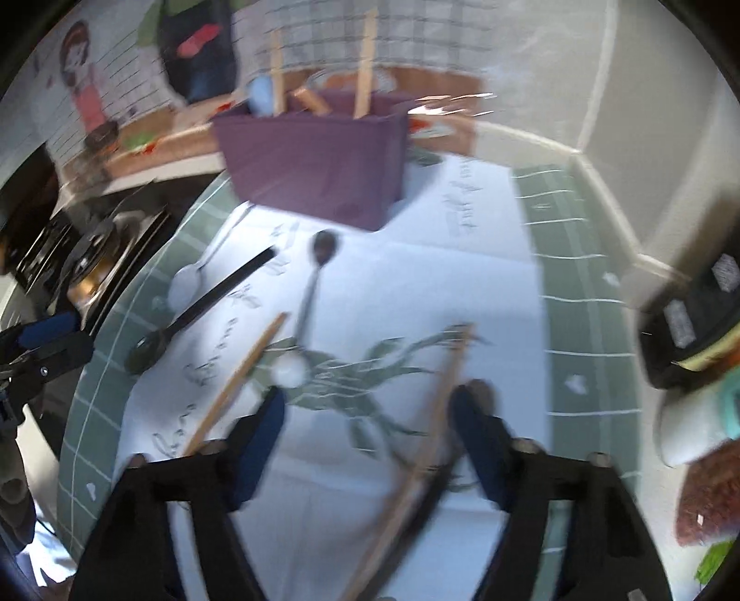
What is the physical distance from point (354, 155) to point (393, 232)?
7.9cm

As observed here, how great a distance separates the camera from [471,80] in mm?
233

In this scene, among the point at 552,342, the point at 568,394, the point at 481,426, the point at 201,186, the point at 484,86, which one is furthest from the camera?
the point at 201,186

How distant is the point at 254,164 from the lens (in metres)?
0.222

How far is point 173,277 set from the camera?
218 mm

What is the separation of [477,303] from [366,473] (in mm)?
139

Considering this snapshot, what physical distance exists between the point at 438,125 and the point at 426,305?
24.8cm

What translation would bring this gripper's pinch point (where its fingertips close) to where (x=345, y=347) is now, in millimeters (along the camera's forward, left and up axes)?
(57, 16, 15)

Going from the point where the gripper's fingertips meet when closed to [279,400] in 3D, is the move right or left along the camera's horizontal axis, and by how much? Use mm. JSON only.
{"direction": "left", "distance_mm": 36}

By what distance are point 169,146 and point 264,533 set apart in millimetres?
588

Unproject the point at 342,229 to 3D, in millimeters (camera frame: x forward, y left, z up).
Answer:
(244, 23, 75)

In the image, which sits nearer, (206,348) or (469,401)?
(469,401)

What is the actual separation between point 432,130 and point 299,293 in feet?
0.872

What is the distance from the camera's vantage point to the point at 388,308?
200 millimetres

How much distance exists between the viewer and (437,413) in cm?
16.0

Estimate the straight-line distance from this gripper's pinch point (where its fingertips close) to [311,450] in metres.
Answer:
0.058

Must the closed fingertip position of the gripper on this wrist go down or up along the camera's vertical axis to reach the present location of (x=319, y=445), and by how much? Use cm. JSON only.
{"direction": "down", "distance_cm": 4.0}

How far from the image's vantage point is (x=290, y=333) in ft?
0.633

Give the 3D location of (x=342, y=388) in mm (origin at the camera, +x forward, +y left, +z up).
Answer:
(171, 16, -46)

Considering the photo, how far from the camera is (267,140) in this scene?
194 mm

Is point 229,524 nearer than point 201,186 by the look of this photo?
Yes

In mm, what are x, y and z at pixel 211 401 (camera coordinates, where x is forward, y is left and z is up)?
(164, 105, -59)

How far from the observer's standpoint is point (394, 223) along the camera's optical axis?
0.246 metres

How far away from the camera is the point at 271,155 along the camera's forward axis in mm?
206

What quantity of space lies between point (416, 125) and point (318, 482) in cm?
37.6

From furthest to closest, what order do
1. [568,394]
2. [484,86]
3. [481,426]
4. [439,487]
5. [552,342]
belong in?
[484,86]
[552,342]
[568,394]
[439,487]
[481,426]

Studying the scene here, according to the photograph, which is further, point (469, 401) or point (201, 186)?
point (201, 186)
